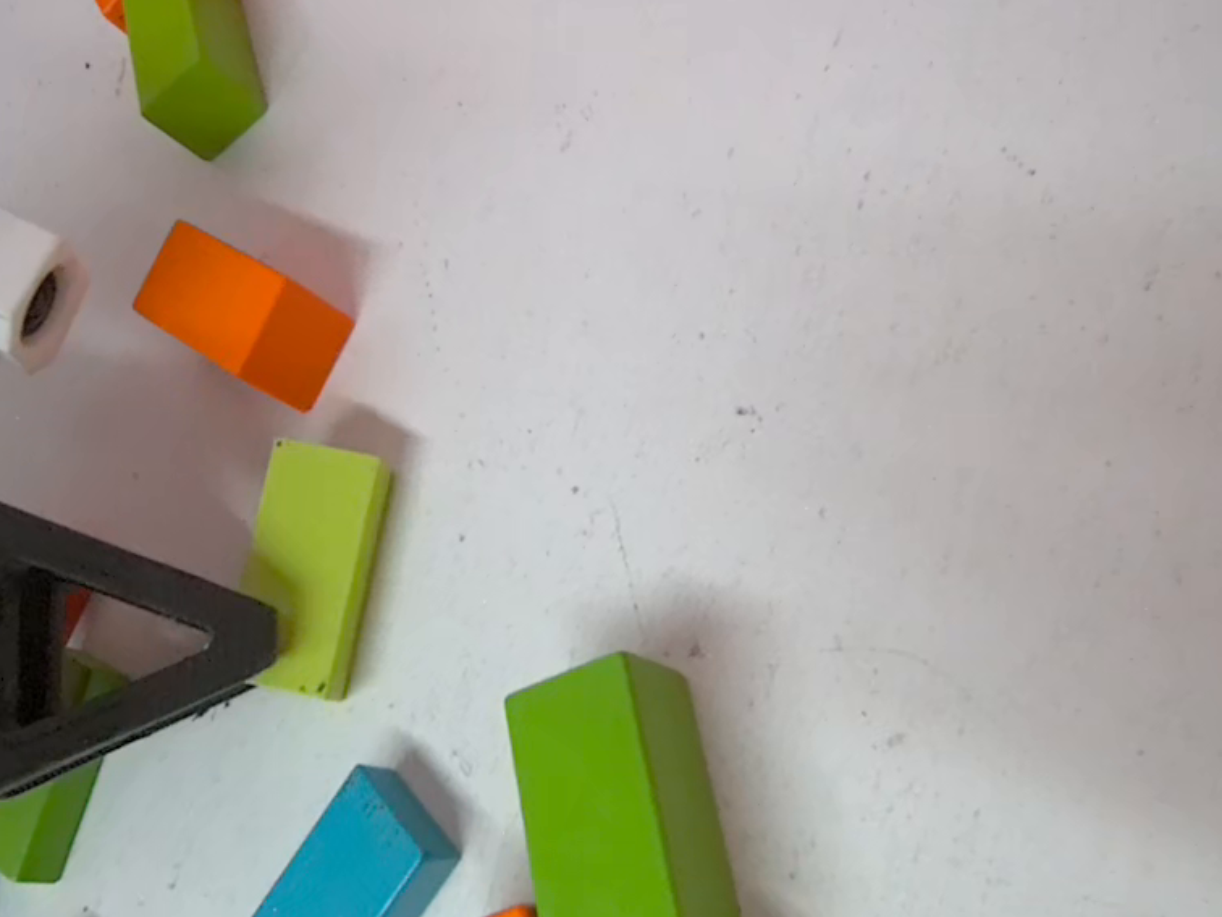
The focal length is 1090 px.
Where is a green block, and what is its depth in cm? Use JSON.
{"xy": [640, 912], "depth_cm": 19.8}
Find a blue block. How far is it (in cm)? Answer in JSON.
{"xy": [370, 864], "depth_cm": 25.2}
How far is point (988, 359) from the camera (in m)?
0.223
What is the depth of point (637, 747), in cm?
20.8
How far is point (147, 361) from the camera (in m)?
0.370
